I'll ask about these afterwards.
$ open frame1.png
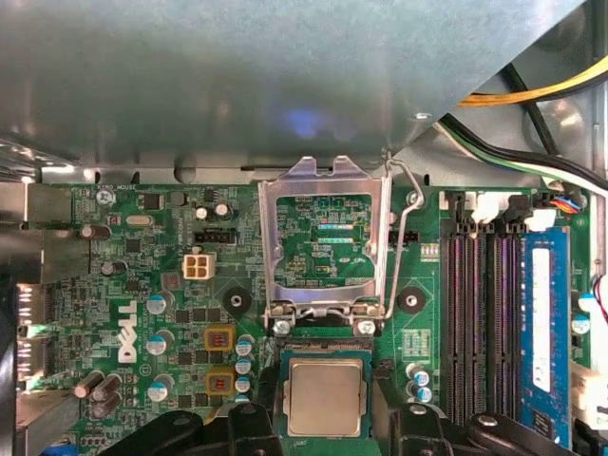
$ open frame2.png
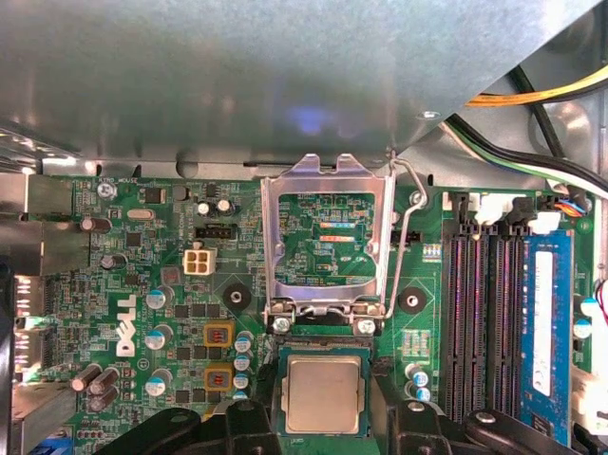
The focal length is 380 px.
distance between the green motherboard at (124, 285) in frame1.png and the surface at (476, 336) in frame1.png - 15.1 centimeters
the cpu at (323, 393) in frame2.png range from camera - 15.0 centimeters
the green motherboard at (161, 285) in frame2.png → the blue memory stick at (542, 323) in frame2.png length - 15.2 centimeters
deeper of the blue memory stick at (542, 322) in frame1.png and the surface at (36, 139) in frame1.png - The blue memory stick at (542, 322) in frame1.png
